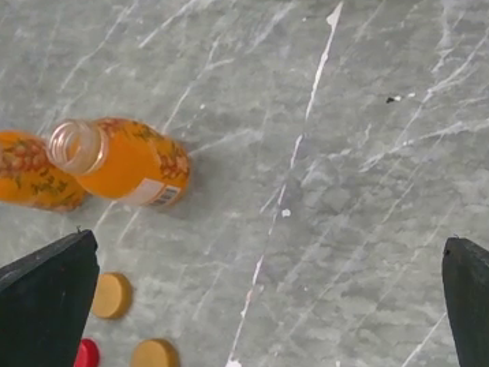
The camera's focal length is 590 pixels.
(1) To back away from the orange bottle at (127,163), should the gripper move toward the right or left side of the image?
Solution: Right
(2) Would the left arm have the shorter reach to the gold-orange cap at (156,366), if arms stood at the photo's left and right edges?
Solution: Yes
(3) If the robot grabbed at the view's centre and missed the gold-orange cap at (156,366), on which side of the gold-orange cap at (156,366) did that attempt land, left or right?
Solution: Right
